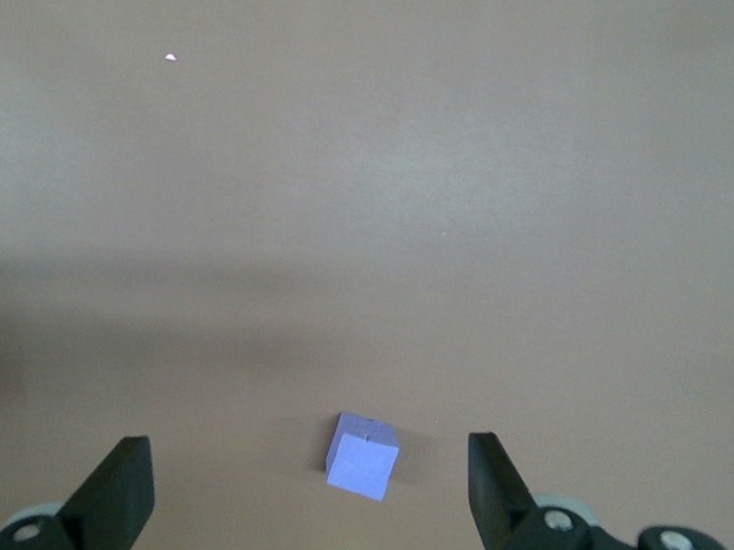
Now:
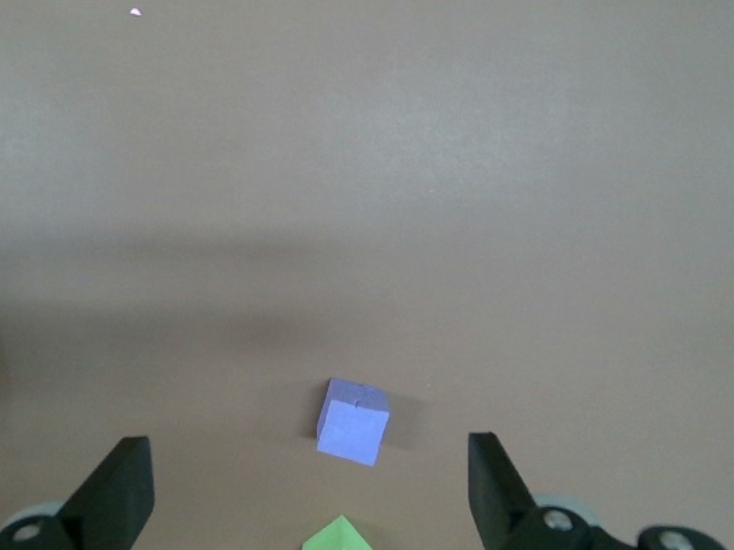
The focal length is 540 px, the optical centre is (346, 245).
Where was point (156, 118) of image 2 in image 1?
[184, 156]
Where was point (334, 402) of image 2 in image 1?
[345, 435]
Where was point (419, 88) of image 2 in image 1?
[435, 136]
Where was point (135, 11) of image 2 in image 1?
[170, 57]
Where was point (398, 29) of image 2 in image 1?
[417, 81]
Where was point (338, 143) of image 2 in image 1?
[356, 185]
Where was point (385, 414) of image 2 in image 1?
[395, 449]
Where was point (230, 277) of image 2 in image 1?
[247, 309]
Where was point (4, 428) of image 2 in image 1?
[17, 451]
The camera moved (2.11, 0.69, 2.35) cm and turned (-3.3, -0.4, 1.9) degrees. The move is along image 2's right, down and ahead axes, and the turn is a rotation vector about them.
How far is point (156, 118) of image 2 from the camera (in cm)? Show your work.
In image 1: (184, 156)
Lens distortion: small
With the camera's turn undone = (184, 156) rotated by (3.3, 0.4, -1.9) degrees = (183, 129)
Shift in x = 183 − 156 = 27 px
Pixels from centre = 183 − 346 = -163 px
Depth = (focal length × move right − pixels from centre × move ahead) ÷ shift = (540 × 2.11 − (-163) × 2.35) ÷ 27 = (1139.4 − (-383.05)) ÷ 27 = 1522.45 ÷ 27 = 56.4 cm
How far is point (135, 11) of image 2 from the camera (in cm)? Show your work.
In image 1: (170, 57)
Lens distortion: small
With the camera's turn undone = (170, 57) rotated by (3.3, 0.4, -1.9) degrees = (164, 28)
Shift in x = 164 − 135 = 29 px
Pixels from centre = 164 − 346 = -182 px
Depth = (focal length × move right − pixels from centre × move ahead) ÷ shift = (540 × 2.11 − (-182) × 2.35) ÷ 29 = (1139.4 − (-427.7)) ÷ 29 = 1567.1 ÷ 29 = 54.0 cm
